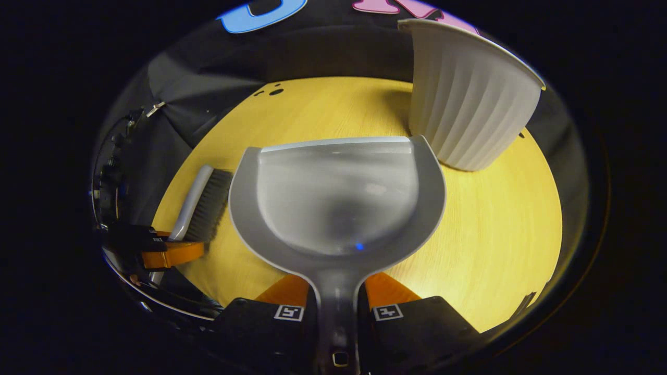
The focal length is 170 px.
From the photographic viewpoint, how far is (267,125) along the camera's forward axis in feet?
1.12

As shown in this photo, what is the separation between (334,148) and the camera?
160 mm

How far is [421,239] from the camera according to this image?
0.10m

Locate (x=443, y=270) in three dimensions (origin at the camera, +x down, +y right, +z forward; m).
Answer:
(0.101, 0.124, 0.139)

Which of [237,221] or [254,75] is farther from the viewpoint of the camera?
[254,75]

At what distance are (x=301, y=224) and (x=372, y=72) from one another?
599mm

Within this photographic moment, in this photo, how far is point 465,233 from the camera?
0.16m

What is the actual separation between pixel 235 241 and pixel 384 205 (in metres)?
0.20

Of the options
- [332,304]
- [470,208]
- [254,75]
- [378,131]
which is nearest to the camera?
[332,304]

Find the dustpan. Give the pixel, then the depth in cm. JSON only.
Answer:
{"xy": [338, 203], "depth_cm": 15.1}

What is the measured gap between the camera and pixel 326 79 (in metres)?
0.48

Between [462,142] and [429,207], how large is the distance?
5.21 inches

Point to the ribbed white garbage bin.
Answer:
[469, 104]

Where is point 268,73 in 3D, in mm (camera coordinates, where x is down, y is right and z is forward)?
(-562, -278, 484)

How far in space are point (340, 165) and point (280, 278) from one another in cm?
15.6

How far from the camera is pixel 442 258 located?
5.81 inches

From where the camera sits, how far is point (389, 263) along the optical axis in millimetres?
100

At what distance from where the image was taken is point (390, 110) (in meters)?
0.32

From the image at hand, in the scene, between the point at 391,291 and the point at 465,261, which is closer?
the point at 391,291
